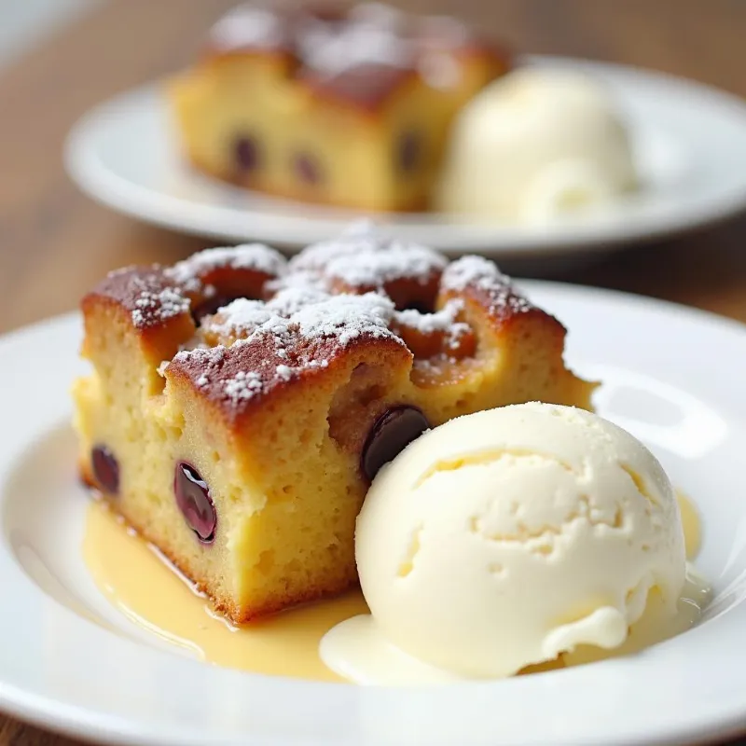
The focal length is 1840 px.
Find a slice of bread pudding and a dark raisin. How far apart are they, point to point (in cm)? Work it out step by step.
Slice of bread pudding: pixel (290, 399), depth ≈ 30.6 cm
Dark raisin: pixel (195, 502), depth ≈ 32.4 cm
Difference in the image plane ≈ 2.5 cm
Depth difference = 32.4 − 30.6 = 1.8 cm
Straight-line distance = √(difference in the image plane² + depth difference²) = √(2.5² + 1.8²) = 3.1 cm
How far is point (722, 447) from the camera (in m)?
0.36
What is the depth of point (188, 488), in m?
0.33
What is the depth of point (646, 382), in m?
0.38
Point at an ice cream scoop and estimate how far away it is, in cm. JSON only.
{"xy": [518, 540], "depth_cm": 29.3}
